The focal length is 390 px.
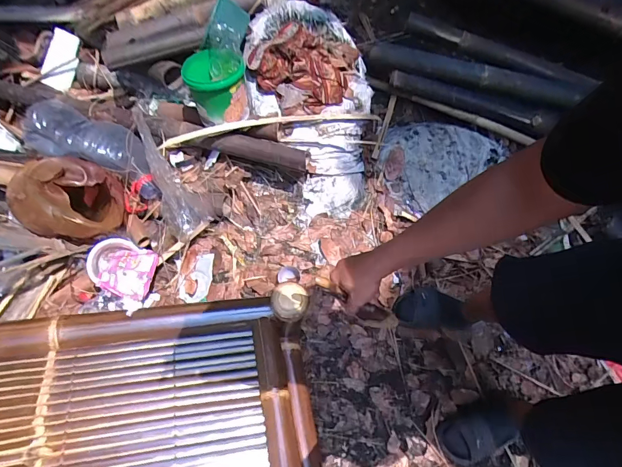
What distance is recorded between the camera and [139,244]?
116.5 centimetres

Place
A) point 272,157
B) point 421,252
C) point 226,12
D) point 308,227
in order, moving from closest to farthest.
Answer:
point 421,252 → point 226,12 → point 272,157 → point 308,227

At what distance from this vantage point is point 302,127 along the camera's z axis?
1222mm

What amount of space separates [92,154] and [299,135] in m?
0.592

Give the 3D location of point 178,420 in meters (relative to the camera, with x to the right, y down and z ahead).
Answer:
(-0.223, 0.315, 0.661)

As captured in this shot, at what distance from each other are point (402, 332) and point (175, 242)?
75.5 cm

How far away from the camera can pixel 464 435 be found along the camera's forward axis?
1.034 m

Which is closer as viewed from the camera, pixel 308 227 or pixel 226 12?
pixel 226 12

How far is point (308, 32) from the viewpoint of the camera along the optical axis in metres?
1.226

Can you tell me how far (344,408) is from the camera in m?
1.085

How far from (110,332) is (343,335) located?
2.199ft

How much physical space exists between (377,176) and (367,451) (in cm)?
83.8

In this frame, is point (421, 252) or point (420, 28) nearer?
point (421, 252)

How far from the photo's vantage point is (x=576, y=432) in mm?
654

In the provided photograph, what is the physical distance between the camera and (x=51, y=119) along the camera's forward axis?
1081 mm

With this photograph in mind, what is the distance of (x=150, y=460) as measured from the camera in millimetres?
620

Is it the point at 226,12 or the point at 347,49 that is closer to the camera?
the point at 226,12

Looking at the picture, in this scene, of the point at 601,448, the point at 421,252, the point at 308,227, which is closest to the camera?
the point at 421,252

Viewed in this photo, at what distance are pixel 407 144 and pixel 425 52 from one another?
0.442 metres

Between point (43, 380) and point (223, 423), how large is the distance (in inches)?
12.13

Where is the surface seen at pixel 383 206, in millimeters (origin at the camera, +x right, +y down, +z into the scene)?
(246, -90, 1329)

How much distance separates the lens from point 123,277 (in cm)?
111.2

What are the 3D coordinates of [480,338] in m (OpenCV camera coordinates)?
(0.540, 0.334, 1.252)
